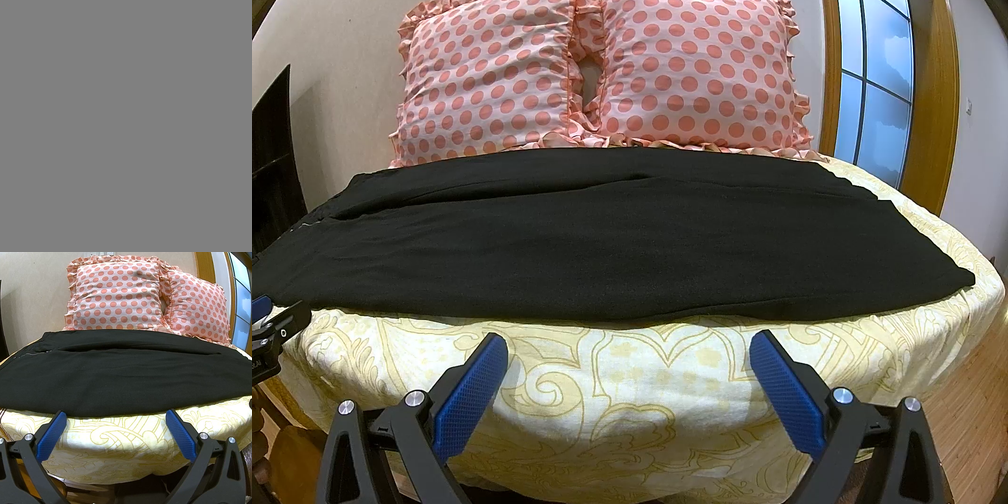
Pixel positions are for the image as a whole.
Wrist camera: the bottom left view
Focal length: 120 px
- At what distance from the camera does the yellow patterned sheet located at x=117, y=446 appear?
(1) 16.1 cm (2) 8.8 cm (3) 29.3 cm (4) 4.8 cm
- (2)
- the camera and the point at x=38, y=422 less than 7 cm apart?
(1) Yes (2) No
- (2)
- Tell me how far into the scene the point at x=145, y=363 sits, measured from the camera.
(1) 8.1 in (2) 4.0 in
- (1)
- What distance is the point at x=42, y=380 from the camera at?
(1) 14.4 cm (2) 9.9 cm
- (1)
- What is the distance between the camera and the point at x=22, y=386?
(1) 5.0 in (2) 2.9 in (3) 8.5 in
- (1)
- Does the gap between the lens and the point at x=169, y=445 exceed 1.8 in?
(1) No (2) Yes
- (2)
